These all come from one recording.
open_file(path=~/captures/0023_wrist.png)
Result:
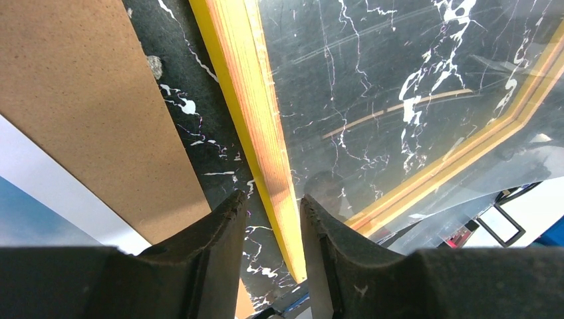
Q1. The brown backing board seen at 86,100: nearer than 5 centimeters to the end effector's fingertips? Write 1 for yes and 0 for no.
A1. 0

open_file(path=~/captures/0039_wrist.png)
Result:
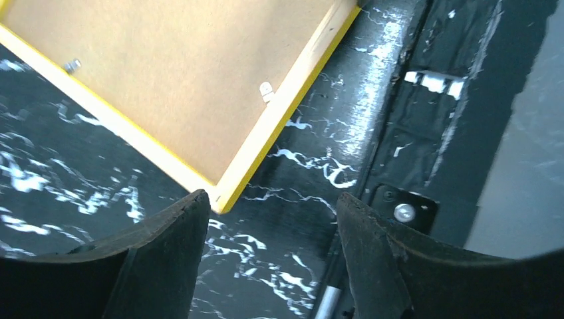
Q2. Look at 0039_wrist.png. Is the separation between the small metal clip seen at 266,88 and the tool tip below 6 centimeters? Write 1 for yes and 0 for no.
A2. 0

